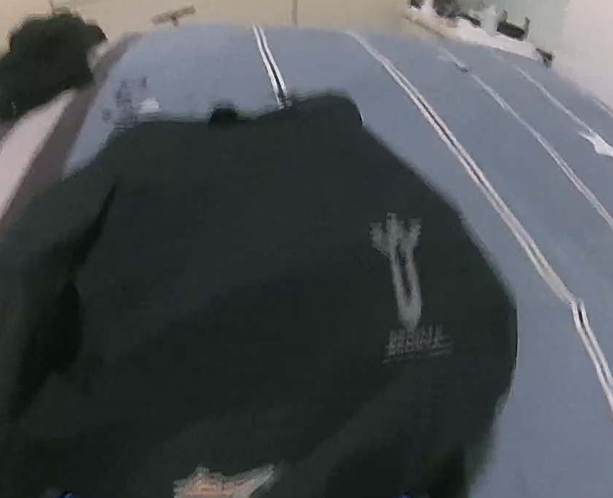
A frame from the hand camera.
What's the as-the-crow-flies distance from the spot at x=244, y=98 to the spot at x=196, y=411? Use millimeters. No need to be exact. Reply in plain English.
429 mm

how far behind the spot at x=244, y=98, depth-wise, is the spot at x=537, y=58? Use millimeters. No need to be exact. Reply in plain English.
Around 480 mm deeper.

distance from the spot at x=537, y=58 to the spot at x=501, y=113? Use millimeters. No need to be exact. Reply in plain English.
Estimated: 623 mm.

